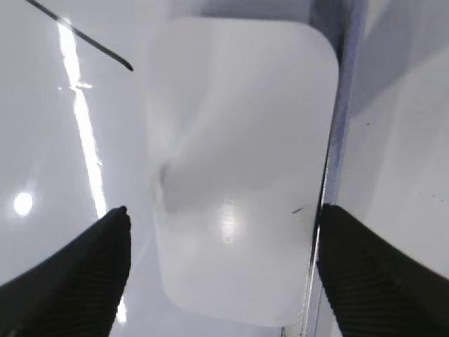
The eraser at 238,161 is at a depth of 4.6 in.
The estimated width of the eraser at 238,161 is 2.4 in.
